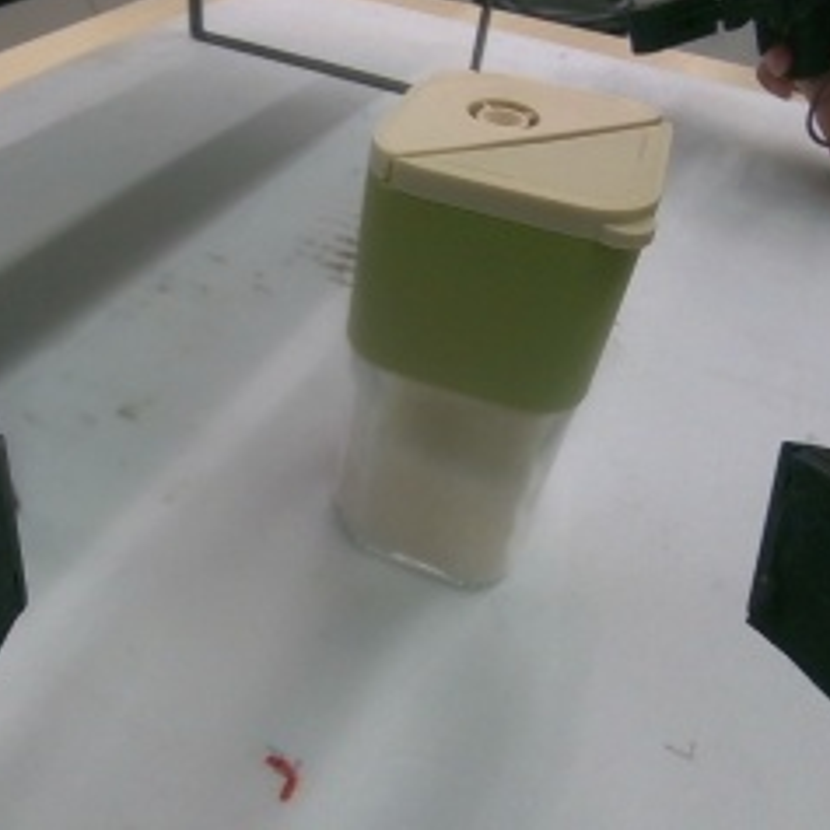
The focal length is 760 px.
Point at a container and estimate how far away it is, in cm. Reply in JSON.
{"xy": [499, 323], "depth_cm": 16.3}
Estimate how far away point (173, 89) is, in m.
0.48
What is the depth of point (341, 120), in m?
0.46
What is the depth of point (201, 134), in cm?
43.4
